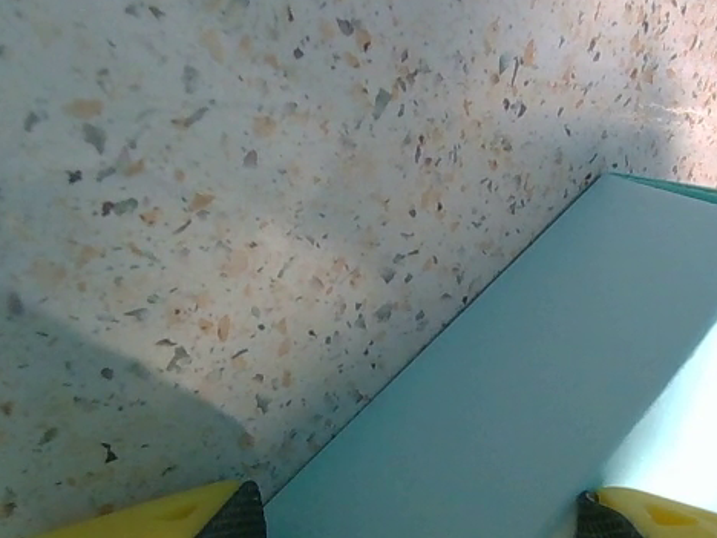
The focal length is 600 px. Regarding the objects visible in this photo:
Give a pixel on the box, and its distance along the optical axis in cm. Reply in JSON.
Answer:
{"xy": [564, 373], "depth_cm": 9.6}

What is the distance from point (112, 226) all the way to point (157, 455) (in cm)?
3.4

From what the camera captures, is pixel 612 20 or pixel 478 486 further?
pixel 612 20

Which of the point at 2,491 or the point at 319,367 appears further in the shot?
the point at 319,367

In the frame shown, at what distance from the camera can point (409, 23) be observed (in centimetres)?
8.9

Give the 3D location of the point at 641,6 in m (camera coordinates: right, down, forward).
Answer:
(0.059, -0.055, 0.121)

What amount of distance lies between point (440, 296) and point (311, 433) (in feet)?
0.113

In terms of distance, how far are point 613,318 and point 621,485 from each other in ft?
0.092

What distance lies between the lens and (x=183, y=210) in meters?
0.077

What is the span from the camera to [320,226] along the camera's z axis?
0.298 feet

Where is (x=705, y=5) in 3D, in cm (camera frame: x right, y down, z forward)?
(8.2, -6.3, 13.7)

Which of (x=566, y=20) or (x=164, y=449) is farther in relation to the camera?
(x=566, y=20)

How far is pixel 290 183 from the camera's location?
85mm

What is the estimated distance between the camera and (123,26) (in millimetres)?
67

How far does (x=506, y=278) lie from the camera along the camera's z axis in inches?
4.69

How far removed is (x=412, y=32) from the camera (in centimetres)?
8.9

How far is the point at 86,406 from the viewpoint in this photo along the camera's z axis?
0.078m
